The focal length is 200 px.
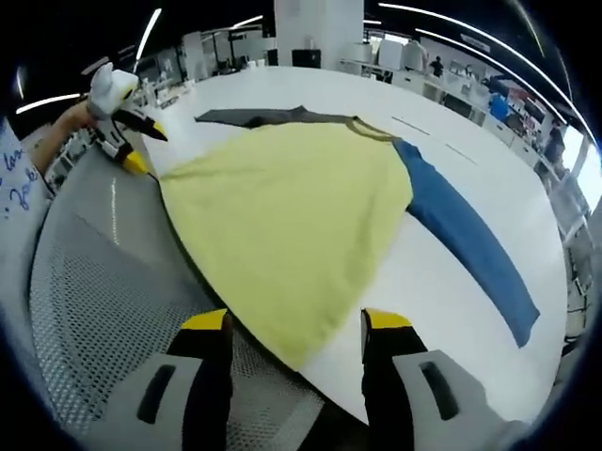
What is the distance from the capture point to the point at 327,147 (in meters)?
0.334

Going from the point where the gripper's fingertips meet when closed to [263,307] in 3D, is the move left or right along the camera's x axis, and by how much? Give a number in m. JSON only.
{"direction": "left", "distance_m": 0.042}

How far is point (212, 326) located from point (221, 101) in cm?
77.1

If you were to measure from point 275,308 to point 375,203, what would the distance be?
0.581 feet

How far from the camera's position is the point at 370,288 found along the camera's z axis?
0.592ft

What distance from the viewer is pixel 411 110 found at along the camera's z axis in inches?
20.99

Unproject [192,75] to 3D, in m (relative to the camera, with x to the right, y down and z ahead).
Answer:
(-3.053, -4.381, 3.934)

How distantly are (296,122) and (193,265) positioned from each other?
0.361 metres

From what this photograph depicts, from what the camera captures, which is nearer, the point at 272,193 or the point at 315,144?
the point at 272,193

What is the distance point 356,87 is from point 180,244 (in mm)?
864

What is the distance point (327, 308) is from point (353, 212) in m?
0.123

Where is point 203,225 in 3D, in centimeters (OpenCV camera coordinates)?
(-12.0, 0.0, 23.5)

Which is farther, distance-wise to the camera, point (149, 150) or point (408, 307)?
point (149, 150)

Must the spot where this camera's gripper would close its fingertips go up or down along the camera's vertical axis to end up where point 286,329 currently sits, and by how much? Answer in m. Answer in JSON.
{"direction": "down", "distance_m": 0.035}

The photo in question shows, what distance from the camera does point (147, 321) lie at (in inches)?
6.05

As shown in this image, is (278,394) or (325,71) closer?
(278,394)

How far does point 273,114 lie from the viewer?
44.8 centimetres

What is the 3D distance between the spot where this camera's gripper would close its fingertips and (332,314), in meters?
0.046

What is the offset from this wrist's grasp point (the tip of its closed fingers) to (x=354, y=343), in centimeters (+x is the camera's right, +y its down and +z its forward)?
(3.9, 4.8, 2.1)

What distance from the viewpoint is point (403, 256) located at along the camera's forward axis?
20.0cm

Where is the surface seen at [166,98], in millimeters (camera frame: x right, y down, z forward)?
(-825, -810, 860)

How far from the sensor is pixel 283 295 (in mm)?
179

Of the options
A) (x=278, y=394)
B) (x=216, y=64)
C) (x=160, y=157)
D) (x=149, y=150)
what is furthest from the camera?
(x=216, y=64)

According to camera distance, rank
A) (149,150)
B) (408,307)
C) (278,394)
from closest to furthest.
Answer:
(278,394), (408,307), (149,150)

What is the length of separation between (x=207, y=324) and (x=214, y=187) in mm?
237

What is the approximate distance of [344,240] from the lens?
214 mm

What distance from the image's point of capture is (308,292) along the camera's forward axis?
17.9cm
